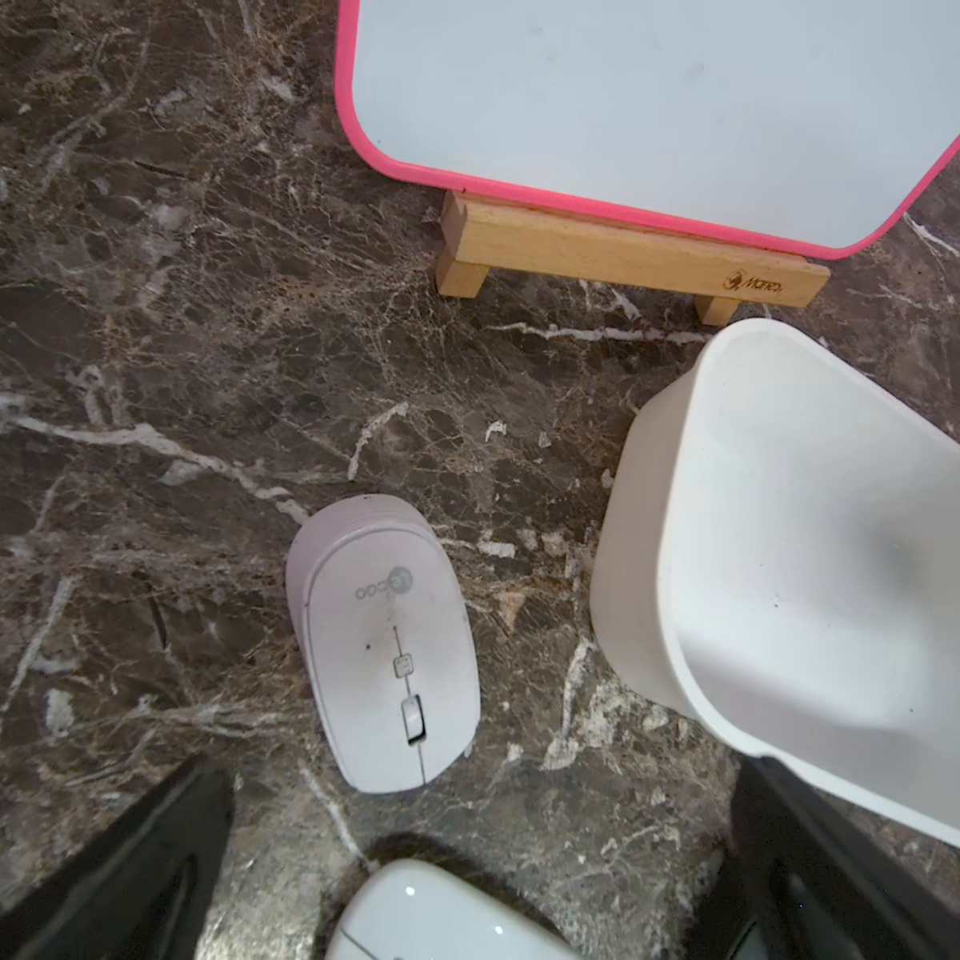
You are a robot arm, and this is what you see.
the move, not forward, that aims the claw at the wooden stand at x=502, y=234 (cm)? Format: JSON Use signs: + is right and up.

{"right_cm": 0.7, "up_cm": 7.4}

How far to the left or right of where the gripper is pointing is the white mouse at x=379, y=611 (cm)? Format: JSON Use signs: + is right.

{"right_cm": -3.4}

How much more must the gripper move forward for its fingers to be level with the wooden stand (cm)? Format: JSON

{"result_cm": 15.3}

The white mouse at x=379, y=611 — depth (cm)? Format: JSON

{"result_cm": 17.9}

